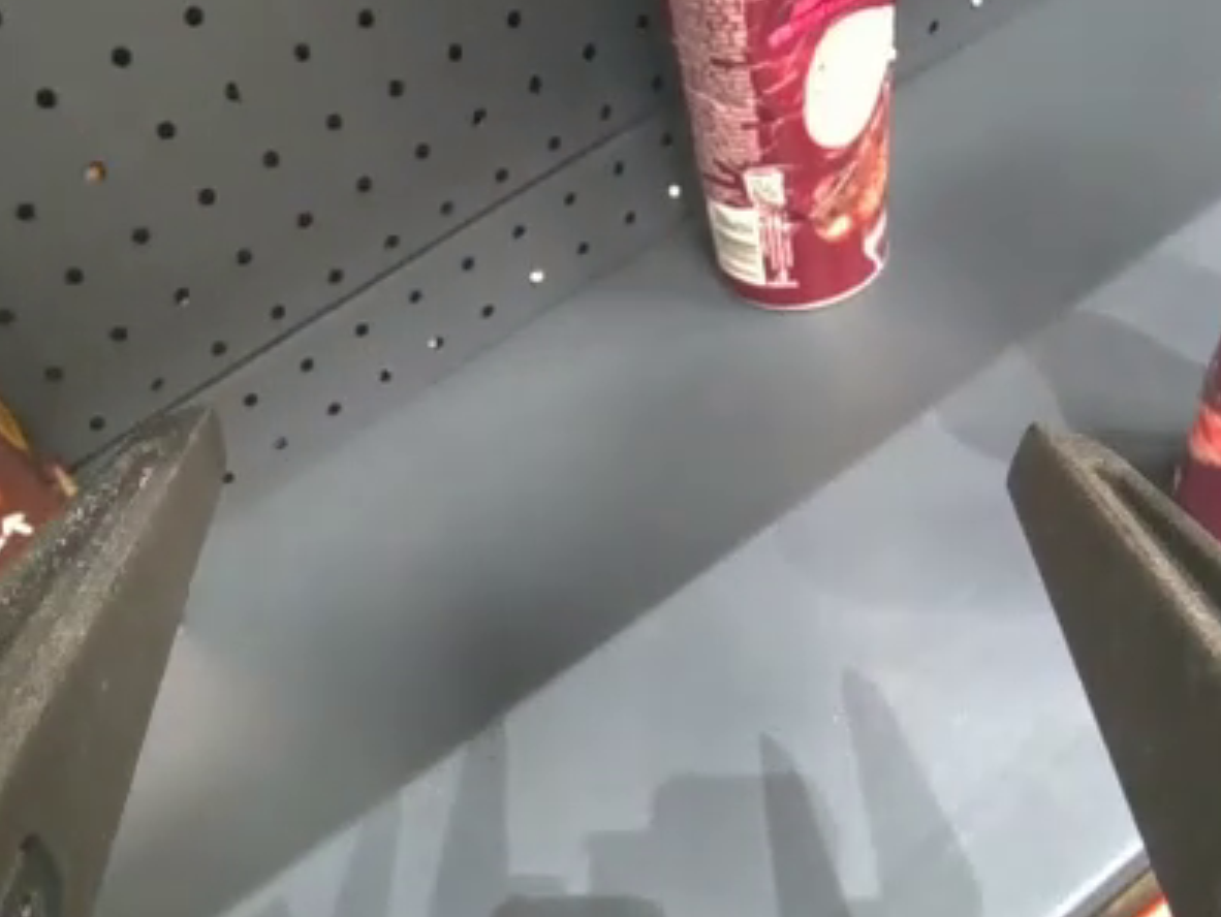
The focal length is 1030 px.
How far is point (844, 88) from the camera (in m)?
0.335
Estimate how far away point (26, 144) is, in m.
0.301
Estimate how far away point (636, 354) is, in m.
0.404
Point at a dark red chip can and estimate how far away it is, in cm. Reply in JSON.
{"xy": [779, 1], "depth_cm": 30.7}
